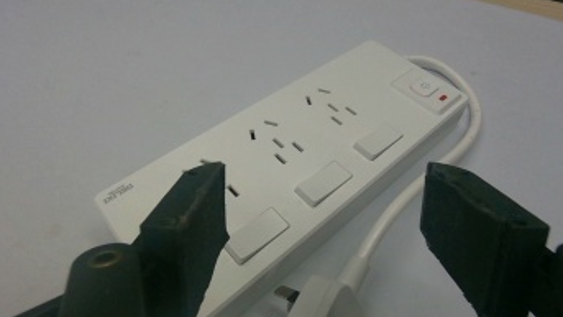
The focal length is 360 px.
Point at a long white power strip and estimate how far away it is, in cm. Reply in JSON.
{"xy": [289, 153], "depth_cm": 19.5}
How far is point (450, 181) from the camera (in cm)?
8.7
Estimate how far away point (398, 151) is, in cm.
19.9
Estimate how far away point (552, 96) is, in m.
0.275
